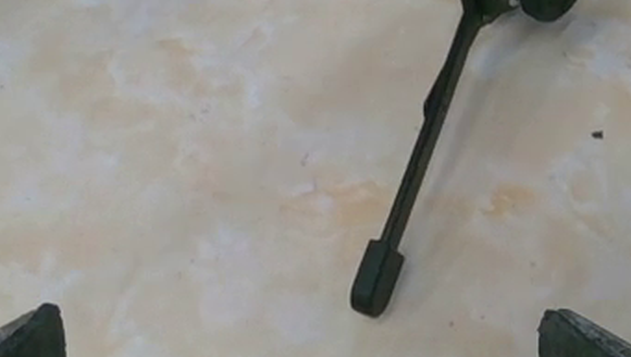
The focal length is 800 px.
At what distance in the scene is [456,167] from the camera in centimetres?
26.1

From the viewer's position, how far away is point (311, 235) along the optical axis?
0.867ft

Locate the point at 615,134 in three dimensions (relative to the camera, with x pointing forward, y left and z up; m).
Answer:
(0.249, -0.093, 0.014)

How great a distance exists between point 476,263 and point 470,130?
0.159ft

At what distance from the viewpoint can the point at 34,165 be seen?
32.1cm

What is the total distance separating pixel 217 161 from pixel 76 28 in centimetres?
11.1

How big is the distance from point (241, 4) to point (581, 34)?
13.6 cm

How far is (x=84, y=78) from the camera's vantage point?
0.34 meters

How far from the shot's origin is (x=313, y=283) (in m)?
0.26

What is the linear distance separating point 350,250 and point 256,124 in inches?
2.63

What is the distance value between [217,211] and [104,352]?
2.40 inches

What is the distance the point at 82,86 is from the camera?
0.34 m

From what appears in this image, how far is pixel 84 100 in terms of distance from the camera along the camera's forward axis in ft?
1.09

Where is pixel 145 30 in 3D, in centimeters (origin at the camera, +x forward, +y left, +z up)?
(34.1, 7.2, 6.2)

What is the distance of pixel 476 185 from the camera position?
0.25m

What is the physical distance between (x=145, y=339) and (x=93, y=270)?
37 millimetres

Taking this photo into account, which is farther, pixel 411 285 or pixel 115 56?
pixel 115 56

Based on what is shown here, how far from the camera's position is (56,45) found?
35.5 cm

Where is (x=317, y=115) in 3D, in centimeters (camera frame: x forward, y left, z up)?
(28.9, -0.1, 2.2)
